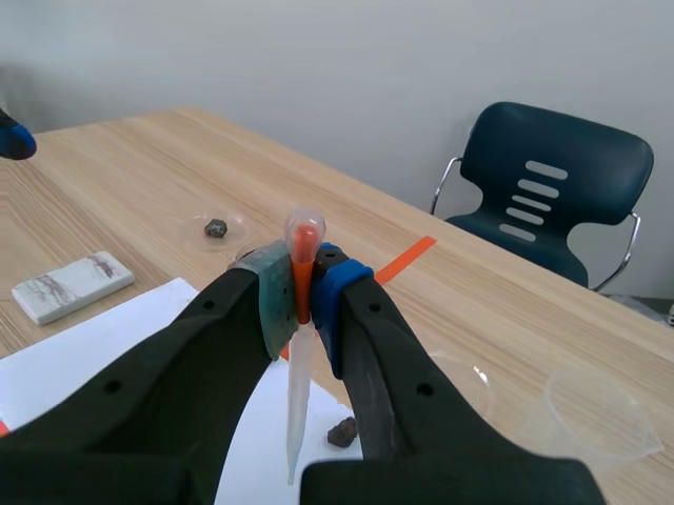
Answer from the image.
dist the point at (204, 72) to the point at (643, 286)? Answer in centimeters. I'd say 168.8 cm.
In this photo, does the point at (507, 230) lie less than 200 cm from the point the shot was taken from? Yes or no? yes
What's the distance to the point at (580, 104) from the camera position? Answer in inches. Roughly 43.0 in.
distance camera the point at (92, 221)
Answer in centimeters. Looks like 55.4 cm.
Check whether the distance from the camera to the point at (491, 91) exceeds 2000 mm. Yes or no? no
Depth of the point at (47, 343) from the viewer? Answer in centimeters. That's 39.0 cm.
